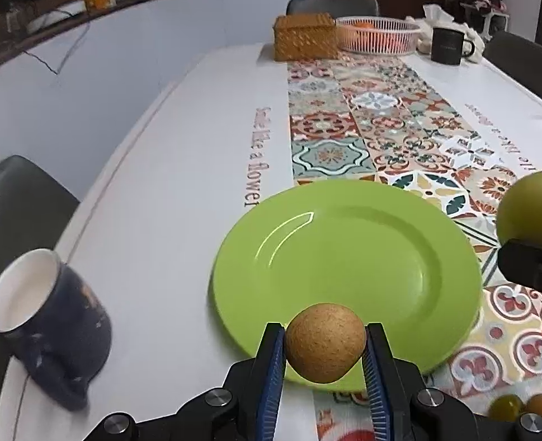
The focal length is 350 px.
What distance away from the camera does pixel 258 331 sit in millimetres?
235

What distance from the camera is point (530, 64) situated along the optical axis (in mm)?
637

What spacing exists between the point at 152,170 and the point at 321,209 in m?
0.261

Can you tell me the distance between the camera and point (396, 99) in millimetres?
564

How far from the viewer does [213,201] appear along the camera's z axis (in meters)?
0.387

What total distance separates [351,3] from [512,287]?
1.281 meters

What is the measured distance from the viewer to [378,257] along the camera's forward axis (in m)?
0.287

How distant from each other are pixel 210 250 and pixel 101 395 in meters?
0.168

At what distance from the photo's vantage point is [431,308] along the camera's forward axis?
0.768 feet

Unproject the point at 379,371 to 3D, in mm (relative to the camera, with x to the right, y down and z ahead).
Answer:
(29, 41, 83)

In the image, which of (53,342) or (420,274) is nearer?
(53,342)

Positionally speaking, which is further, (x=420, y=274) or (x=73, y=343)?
(x=420, y=274)

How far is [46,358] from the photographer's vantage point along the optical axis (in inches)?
7.19

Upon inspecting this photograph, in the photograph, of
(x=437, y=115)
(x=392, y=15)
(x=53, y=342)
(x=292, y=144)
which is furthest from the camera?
(x=392, y=15)

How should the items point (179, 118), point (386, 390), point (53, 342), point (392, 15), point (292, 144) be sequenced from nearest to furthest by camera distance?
1. point (386, 390)
2. point (53, 342)
3. point (292, 144)
4. point (179, 118)
5. point (392, 15)

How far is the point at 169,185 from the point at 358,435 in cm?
35.7

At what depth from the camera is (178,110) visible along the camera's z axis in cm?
63.0

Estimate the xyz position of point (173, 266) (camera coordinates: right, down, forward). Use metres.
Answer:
(-0.095, 0.042, 0.320)

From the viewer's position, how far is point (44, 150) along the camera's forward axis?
909 millimetres

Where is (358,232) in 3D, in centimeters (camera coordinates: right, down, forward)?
(8.1, 1.1, 31.2)

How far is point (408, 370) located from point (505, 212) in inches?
3.50

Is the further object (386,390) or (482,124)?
(482,124)

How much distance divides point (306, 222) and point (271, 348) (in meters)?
0.233
